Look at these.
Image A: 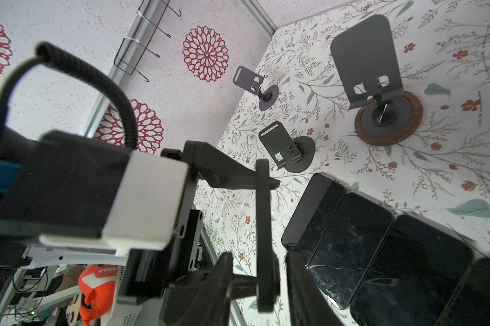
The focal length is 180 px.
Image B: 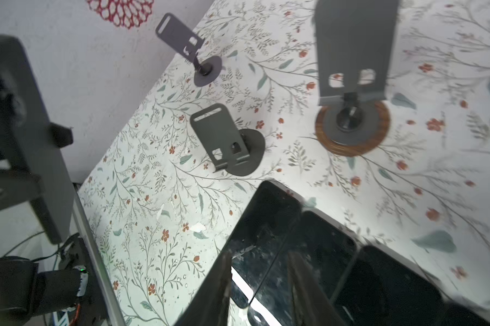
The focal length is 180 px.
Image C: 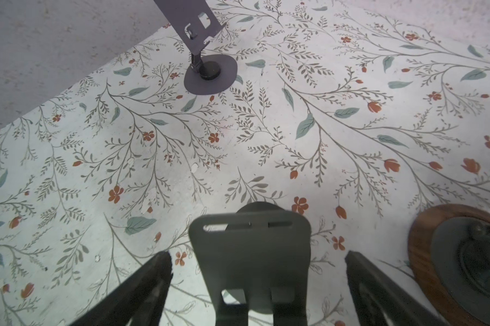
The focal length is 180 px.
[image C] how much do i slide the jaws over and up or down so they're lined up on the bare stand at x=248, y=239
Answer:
Left by 4 millimeters, then up by 17 millimeters
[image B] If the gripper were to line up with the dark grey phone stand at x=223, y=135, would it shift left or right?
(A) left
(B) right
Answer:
A
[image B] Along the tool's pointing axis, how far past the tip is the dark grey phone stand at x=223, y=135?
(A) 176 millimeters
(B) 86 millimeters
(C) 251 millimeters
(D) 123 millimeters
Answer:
A
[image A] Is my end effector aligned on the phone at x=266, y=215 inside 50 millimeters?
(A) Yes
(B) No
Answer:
A
